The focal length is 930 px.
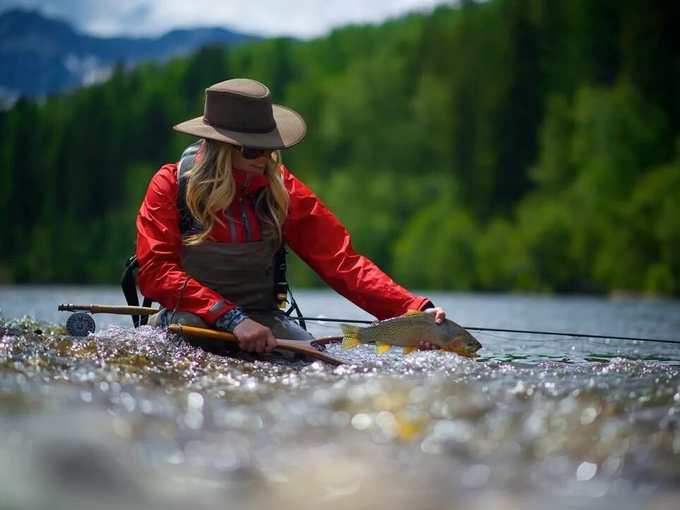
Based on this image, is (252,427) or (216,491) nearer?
(216,491)

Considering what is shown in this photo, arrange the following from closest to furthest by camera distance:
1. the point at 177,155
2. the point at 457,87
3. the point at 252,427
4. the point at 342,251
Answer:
the point at 252,427 < the point at 342,251 < the point at 457,87 < the point at 177,155

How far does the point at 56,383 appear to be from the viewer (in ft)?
12.8

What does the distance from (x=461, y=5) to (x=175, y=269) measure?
55.9 m

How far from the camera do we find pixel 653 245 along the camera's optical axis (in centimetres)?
2952

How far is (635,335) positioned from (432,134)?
42.2 meters

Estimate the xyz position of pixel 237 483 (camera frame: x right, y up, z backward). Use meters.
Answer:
(-0.31, -0.70, -2.85)

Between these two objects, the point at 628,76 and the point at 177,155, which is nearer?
the point at 628,76

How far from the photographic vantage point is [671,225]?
2867cm

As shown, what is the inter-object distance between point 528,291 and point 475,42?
20115 mm

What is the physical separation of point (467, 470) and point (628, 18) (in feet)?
142

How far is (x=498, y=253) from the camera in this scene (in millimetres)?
38349

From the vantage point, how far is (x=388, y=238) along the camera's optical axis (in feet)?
148

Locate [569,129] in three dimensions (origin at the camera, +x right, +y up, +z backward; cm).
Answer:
(1079, 588, -4341)

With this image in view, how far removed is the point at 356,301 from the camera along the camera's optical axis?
593 centimetres

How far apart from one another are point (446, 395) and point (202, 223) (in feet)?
7.80

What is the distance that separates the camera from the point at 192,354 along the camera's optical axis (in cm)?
518

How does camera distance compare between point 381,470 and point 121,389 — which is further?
point 121,389

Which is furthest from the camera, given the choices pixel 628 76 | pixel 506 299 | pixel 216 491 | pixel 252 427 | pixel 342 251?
pixel 628 76

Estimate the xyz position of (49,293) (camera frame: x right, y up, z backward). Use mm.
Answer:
(-8352, -1121, -26855)

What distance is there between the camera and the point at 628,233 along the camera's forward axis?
30.3 meters

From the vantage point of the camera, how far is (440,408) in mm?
3653

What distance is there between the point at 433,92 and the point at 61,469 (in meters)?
49.2
